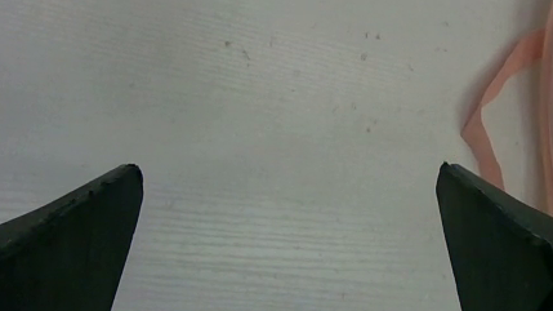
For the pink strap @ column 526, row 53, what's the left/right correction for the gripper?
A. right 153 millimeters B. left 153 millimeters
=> A
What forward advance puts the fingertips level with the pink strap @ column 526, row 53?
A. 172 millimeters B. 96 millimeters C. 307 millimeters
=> A
